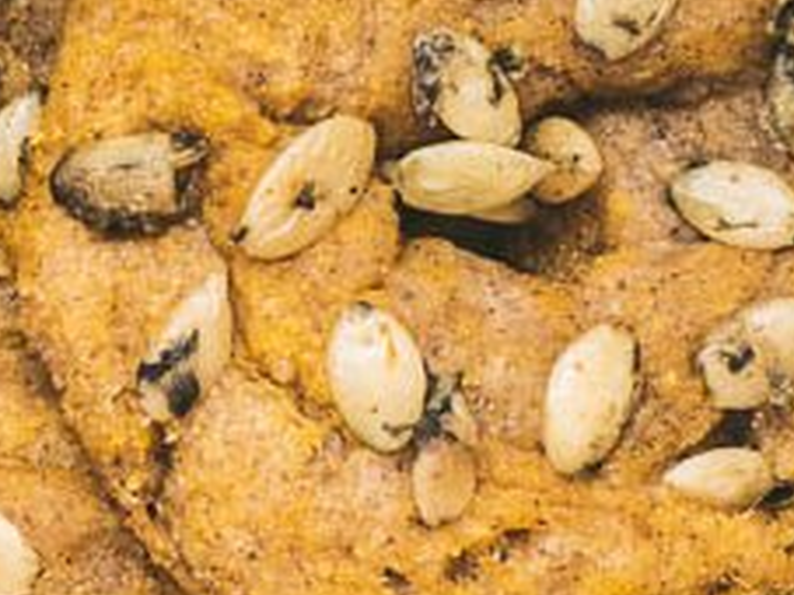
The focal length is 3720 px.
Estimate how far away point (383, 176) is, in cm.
39.3
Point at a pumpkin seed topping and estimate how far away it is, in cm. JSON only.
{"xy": [592, 400], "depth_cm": 38.3}
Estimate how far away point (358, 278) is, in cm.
38.9
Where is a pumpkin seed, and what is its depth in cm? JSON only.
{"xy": [131, 183], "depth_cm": 38.9}
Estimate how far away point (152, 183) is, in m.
0.389
